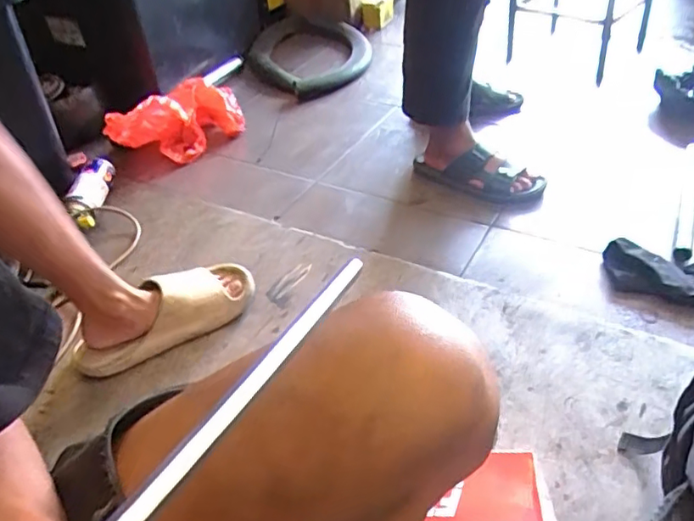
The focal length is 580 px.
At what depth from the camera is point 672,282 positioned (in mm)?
877

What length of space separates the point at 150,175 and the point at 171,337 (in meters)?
0.67

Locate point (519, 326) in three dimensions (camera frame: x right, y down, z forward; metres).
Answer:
(0.271, 0.103, 0.891)

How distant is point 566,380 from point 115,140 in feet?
3.97

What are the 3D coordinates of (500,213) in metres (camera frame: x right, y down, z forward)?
(0.300, -0.092, 1.110)

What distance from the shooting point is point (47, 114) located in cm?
134.0

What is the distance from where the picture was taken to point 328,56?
2.03m

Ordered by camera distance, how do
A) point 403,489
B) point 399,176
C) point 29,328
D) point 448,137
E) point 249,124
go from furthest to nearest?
1. point 249,124
2. point 399,176
3. point 448,137
4. point 29,328
5. point 403,489

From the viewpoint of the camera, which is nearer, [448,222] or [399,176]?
[448,222]

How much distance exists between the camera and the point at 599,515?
2.153 ft

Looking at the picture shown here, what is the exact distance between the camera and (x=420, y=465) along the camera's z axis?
27.5 cm

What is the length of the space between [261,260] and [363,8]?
1703 mm

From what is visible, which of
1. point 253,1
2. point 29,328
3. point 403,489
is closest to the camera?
point 403,489

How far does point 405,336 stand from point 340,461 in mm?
68

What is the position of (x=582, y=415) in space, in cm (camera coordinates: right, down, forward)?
(31.5, 20.7, 75.5)

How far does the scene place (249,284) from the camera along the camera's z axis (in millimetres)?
1000

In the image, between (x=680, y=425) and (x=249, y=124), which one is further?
(x=249, y=124)

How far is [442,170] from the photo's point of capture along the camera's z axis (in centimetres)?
118.8

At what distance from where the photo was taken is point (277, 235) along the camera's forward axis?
1.17m

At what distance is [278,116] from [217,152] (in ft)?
0.66

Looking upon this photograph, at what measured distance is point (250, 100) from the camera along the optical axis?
68.79 inches

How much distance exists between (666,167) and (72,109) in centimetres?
153.3

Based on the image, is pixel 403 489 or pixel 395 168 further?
pixel 395 168
